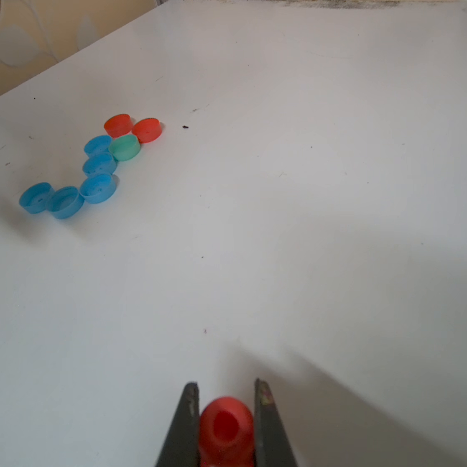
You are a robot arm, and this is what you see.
Gripper-view vertical move to the red cap @ <118, 126> ... up
the red cap @ <118, 126> offset from the jaw tips along pointing direction ... 23.0 cm
sideways offset of the red cap @ <118, 126> from fingertips ... 10.9 cm left
